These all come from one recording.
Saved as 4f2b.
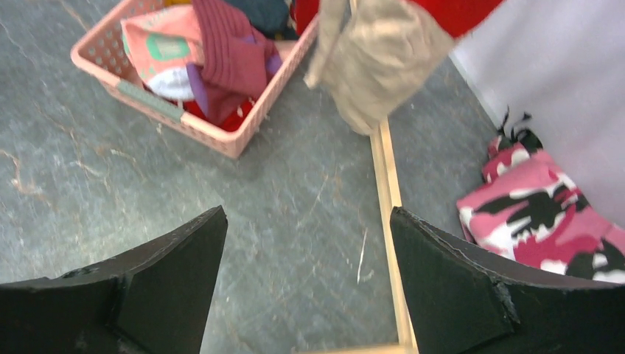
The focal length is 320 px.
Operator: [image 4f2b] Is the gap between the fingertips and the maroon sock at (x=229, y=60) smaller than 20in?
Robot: yes
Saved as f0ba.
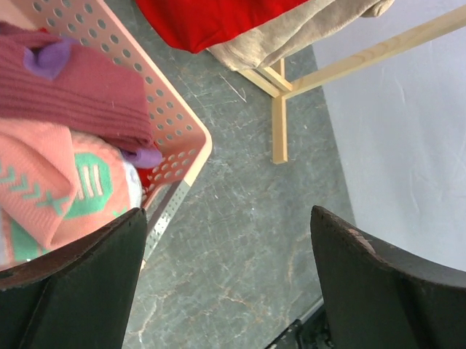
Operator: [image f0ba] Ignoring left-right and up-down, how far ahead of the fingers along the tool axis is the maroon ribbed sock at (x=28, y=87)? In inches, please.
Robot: 3.8in
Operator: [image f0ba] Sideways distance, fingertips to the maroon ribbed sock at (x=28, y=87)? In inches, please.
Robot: 5.2in to the left
